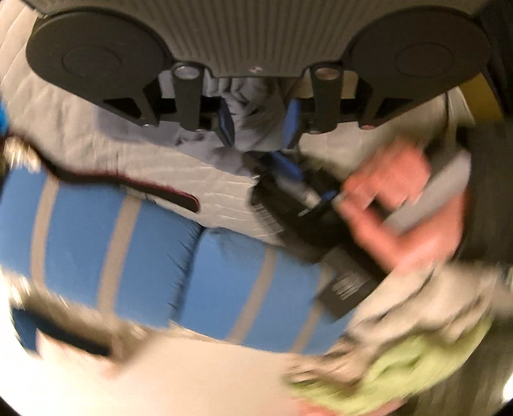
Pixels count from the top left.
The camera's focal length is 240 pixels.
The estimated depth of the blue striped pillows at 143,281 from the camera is 500 mm.
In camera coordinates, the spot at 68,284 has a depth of 415 mm.
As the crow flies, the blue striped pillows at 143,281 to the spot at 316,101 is 568 mm.
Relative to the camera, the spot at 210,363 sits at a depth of 811 mm.
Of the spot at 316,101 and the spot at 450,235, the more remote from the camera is the spot at 450,235.
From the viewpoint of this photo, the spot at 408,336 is 525 mm away.
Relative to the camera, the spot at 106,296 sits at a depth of 461 mm.
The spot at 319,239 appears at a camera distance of 175 mm.
